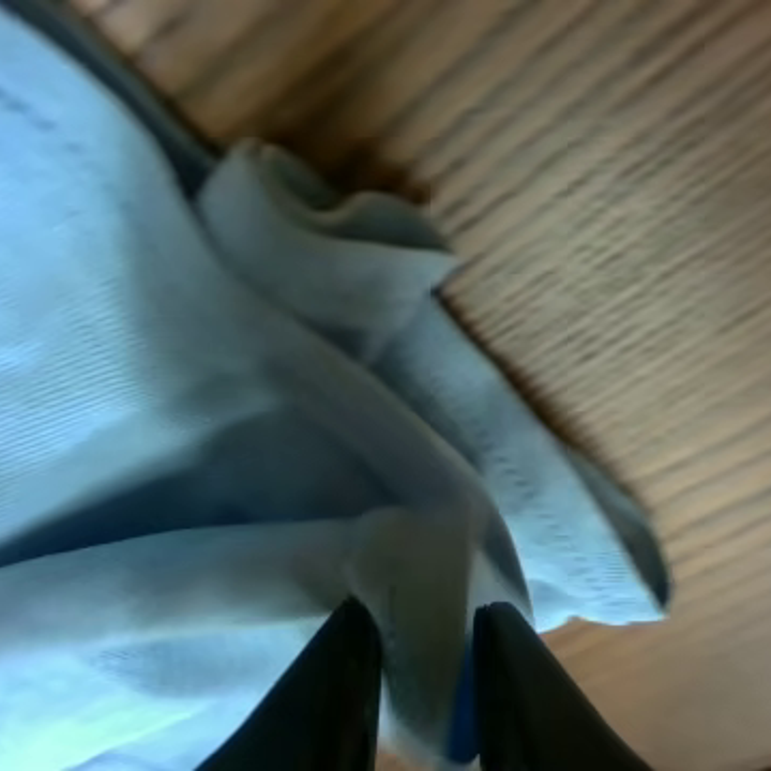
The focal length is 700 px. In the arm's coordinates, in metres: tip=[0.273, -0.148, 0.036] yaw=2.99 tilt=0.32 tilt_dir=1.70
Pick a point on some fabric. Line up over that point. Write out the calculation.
Fabric: at (138, 425)
Going straight down, the gripper lands at: (409, 488)
Error right in the image ≈ -0.042 m
Error up in the image ≈ 0.010 m
Image right, in the arm's axes = (cos(yaw), sin(yaw)) = (cos(2.99), sin(2.99)) = (-0.989, 0.151)
Image up, in the arm's axes = (-sin(yaw), cos(yaw)) = (-0.151, -0.989)
Move = error right × image right + error up × image up = -0.042 × (-0.989, 0.151) + 0.010 × (-0.151, -0.989) = (0.040, -0.016) m
Goal = tip + move = (0.273, -0.148) + (0.040, -0.016) = (0.313, -0.164) m
Length of the move = √(0.040² + (-0.016)²) = 0.043 m
Lined up before the move (within 0.02 m)? 0.043 ≥ 0.02, so no
